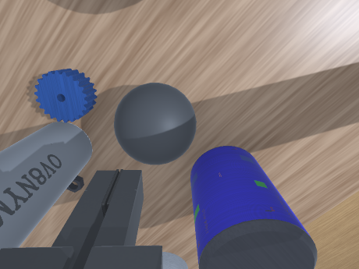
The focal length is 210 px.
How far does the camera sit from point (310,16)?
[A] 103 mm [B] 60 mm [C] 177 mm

[C] 177 mm

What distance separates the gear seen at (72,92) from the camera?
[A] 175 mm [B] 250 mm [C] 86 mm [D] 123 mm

[A] 175 mm

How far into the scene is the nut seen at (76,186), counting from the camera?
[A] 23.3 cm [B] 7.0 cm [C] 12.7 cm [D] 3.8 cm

[A] 23.3 cm

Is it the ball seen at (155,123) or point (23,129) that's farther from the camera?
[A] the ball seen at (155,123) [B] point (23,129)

[B] point (23,129)

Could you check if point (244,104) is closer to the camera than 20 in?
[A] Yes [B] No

[A] Yes

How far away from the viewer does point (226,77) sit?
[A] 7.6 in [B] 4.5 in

[A] 7.6 in

